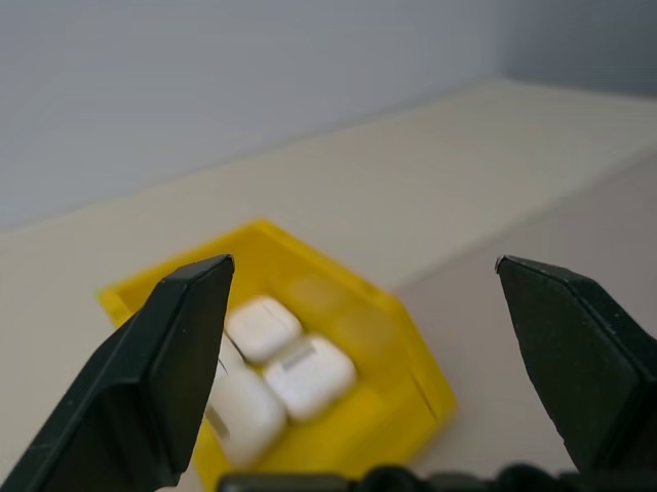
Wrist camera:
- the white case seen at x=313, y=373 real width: 4.6 centimetres
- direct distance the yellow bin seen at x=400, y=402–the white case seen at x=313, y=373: 5.6 centimetres
